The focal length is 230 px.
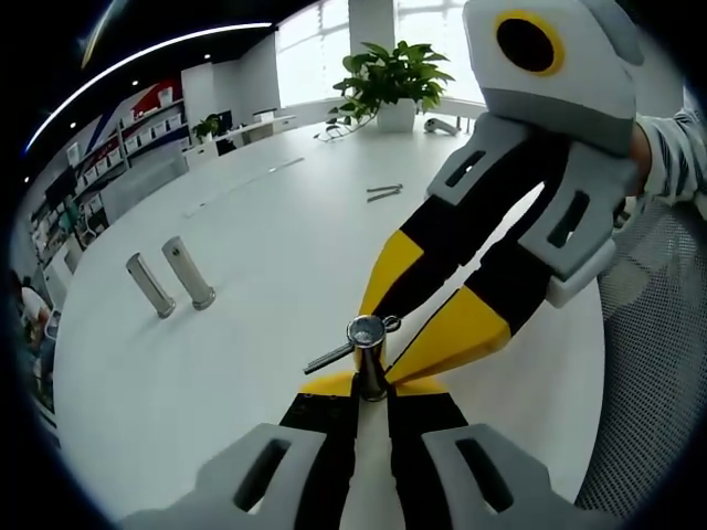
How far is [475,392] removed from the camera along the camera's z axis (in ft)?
0.370

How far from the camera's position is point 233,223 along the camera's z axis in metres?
0.273

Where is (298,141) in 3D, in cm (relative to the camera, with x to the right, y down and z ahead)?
(-23.8, -43.3, 68.0)

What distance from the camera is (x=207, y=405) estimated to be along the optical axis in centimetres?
10.5

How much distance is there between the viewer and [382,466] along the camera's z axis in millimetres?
86

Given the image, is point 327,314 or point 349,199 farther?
point 349,199

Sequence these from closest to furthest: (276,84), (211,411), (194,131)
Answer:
(211,411) → (194,131) → (276,84)

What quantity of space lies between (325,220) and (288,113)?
402.2 centimetres

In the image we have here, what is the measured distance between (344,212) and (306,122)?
366.6cm

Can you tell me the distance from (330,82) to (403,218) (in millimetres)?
3380

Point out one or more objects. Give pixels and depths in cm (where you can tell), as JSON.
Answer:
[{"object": "thin steel cotter pin", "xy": [329, 358]}, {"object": "short silver cylindrical metal pin", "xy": [369, 353], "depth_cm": 8.1}]

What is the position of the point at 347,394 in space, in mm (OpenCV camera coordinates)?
(-9, 49, 82)

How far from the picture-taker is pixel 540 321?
14.2 cm

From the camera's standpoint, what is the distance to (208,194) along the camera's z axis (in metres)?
0.386

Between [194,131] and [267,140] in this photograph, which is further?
[194,131]

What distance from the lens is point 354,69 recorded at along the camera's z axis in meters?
0.593

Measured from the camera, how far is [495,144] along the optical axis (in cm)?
8.3

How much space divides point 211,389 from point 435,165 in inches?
18.30
